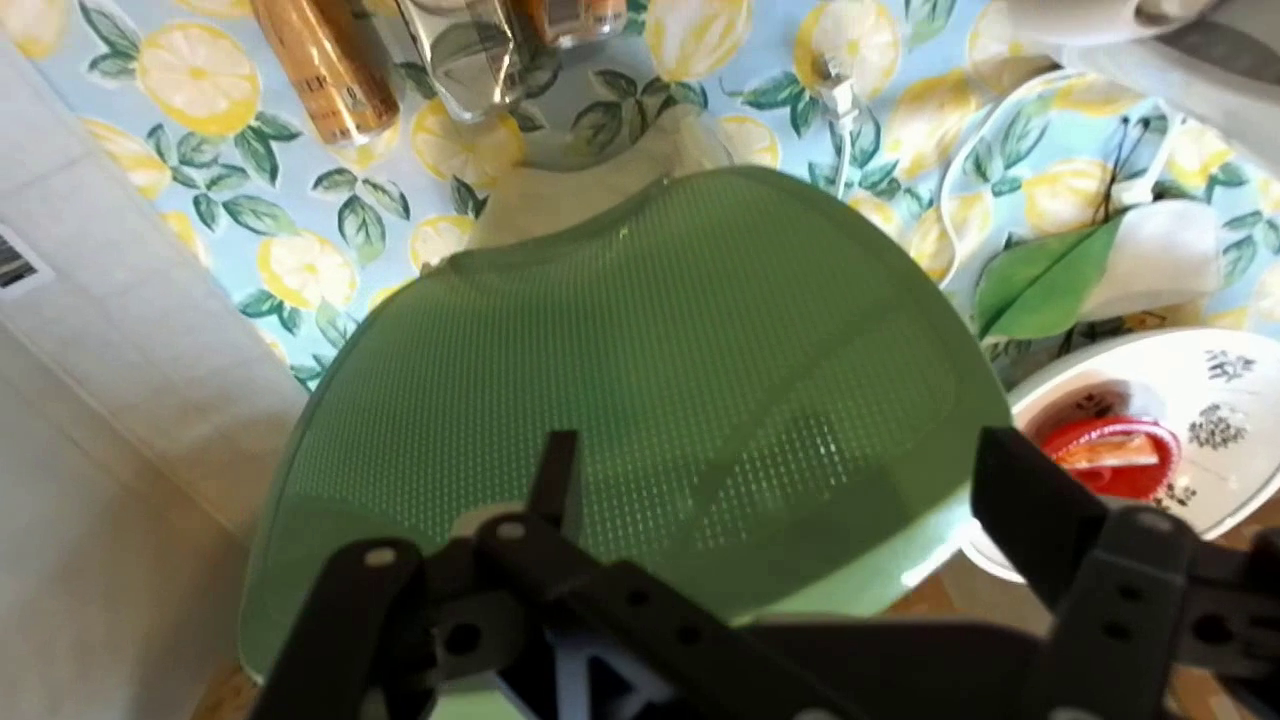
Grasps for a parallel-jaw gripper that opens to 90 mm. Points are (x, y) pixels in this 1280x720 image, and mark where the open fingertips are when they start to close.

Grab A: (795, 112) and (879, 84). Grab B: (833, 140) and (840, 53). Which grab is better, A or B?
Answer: A

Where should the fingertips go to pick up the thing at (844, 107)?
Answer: [[815, 122], [865, 96]]

